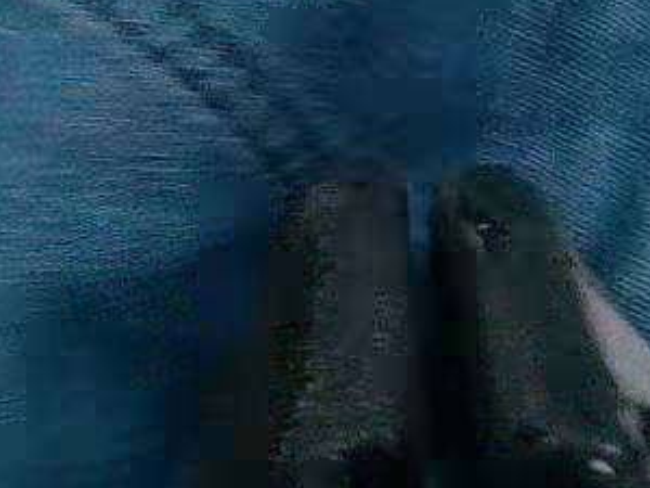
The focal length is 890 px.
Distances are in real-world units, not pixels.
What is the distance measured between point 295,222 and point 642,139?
0.185 ft

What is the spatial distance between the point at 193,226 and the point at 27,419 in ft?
0.08

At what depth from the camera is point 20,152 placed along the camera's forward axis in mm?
92

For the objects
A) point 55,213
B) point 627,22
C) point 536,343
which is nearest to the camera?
point 536,343

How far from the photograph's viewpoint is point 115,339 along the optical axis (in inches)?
3.51

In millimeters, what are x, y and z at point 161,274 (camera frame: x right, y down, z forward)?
(-16, 3, 90)

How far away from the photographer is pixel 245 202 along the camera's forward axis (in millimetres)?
93

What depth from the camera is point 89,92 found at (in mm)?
91

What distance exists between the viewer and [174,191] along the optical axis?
0.09 metres

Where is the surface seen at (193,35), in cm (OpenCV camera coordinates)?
(-1.4, -2.2, 9.1)

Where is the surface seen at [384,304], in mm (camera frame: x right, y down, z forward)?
(5, 5, 68)

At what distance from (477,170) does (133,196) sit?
35mm

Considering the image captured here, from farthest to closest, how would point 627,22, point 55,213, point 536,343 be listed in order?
point 627,22 → point 55,213 → point 536,343

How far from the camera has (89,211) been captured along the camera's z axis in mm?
89

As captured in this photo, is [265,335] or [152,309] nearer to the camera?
[265,335]

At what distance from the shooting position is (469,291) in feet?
0.23

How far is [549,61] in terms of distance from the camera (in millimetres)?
113

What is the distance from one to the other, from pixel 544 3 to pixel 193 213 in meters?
0.06

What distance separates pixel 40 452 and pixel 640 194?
76 mm

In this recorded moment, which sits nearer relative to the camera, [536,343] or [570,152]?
[536,343]

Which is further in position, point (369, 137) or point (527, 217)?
point (369, 137)

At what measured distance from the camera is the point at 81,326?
0.09 meters
